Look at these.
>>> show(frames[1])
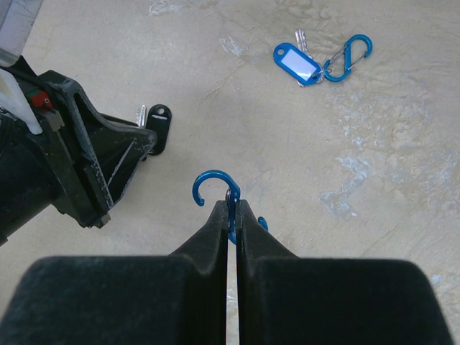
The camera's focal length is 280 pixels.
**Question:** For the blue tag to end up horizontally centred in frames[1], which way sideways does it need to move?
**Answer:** Left

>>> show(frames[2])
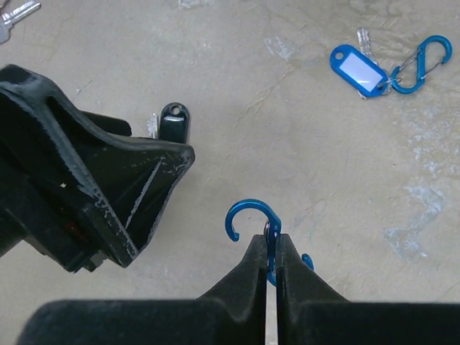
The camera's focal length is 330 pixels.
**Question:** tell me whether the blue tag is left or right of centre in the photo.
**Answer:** Right

